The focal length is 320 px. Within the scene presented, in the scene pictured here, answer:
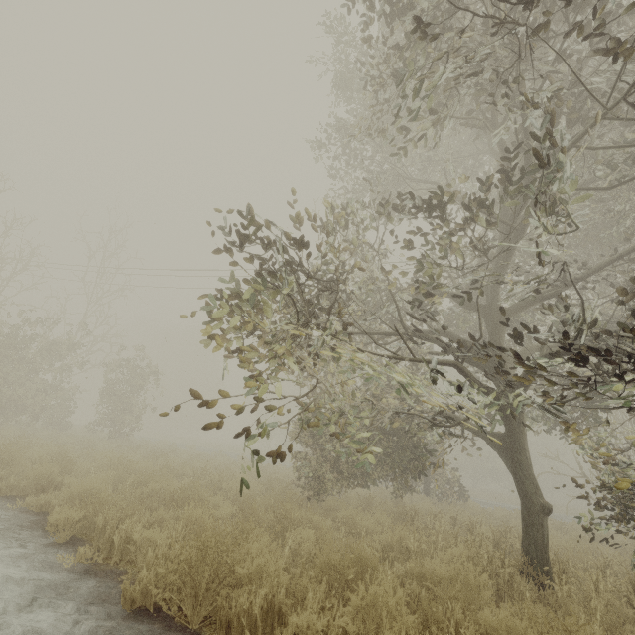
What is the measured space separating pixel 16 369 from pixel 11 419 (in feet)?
7.66

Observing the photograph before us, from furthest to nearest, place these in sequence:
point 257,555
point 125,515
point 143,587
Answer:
point 125,515, point 257,555, point 143,587

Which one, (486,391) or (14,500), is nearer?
(486,391)

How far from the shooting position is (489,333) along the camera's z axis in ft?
23.8

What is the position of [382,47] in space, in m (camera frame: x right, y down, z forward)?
(1.28, -5.31, 6.23)

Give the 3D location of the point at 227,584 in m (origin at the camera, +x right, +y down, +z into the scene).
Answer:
(-1.02, 3.04, 3.61)

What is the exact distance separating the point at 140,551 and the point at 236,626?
232cm

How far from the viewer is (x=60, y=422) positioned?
57.7ft

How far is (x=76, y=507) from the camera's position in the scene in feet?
16.5

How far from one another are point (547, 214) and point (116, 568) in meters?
6.70

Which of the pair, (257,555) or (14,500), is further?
(14,500)

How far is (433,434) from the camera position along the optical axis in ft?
31.9

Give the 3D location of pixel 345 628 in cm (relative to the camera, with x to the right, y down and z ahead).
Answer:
(29, 320, 327)

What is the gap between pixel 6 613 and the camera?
303 cm

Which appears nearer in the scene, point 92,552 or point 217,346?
point 217,346

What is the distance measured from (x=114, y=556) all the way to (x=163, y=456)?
8.43 meters

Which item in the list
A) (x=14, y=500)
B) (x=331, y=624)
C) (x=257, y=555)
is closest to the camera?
(x=331, y=624)
